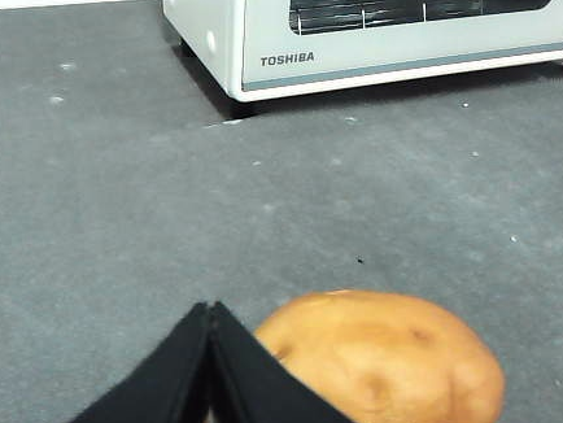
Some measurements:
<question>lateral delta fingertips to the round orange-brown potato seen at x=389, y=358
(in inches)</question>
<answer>2.2in to the right</answer>
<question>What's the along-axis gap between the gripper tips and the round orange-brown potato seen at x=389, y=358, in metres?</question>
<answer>Approx. 0.051m</answer>
